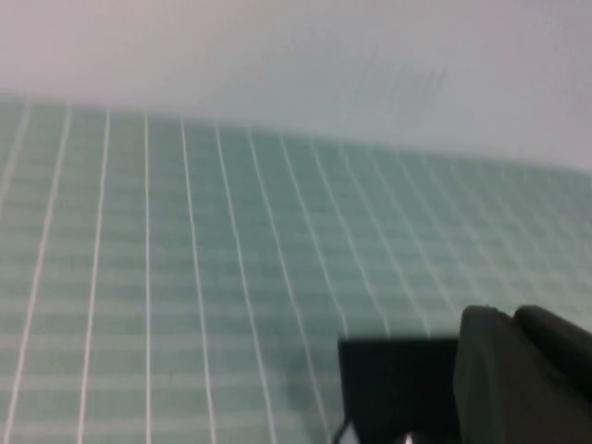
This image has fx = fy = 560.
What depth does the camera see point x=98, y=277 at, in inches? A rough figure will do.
20
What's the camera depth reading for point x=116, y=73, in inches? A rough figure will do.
27
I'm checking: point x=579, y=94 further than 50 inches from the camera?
no
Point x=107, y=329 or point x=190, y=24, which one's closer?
point x=107, y=329
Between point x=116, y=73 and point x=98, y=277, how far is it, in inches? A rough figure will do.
12
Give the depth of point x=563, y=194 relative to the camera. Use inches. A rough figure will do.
33
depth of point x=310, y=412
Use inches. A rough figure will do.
17
